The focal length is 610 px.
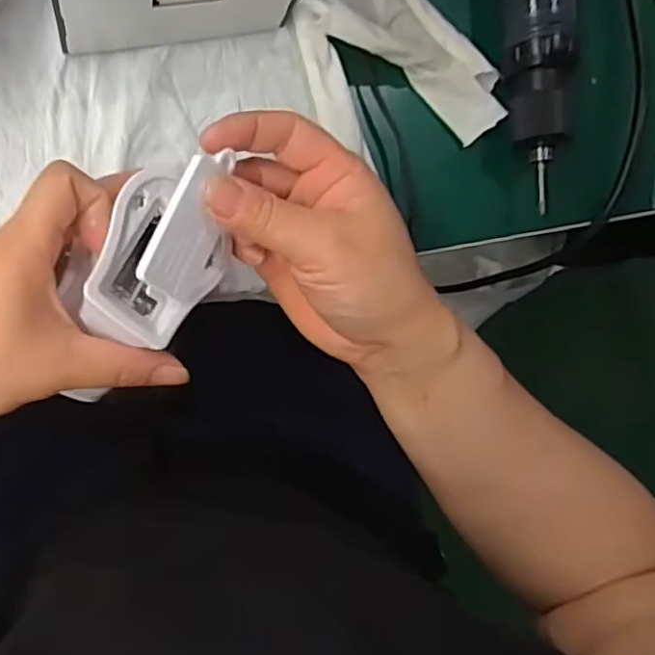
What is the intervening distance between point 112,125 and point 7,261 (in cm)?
13.0

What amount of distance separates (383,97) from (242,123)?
0.132 metres

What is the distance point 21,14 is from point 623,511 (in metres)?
0.406

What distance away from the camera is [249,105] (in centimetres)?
35.3

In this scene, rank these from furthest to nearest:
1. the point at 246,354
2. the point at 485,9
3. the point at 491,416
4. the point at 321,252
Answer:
the point at 246,354 → the point at 485,9 → the point at 491,416 → the point at 321,252

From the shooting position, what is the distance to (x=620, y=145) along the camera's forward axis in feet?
1.371

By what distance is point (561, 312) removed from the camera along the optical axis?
1.241 metres

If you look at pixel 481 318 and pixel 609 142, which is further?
pixel 481 318

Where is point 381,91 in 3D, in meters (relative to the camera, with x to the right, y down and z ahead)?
(0.027, -0.137, 0.370)

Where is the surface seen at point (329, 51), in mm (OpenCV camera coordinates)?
(-2, -160, 362)

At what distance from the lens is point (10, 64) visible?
1.005 feet

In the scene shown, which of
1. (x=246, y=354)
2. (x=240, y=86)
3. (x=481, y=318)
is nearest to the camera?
(x=240, y=86)

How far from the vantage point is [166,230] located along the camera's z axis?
0.818 feet

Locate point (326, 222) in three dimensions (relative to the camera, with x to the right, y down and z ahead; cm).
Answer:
(-0.3, -4.5, 26.5)

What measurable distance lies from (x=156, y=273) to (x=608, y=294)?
1.093 m

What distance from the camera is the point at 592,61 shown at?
426mm

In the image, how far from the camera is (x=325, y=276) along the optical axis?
0.274 meters

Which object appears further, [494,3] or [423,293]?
[494,3]

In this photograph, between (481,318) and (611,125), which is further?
(481,318)

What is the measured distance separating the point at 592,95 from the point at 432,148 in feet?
0.360

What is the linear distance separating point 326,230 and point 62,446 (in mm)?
256

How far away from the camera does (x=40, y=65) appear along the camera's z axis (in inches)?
12.23

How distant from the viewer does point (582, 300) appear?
1.221 m
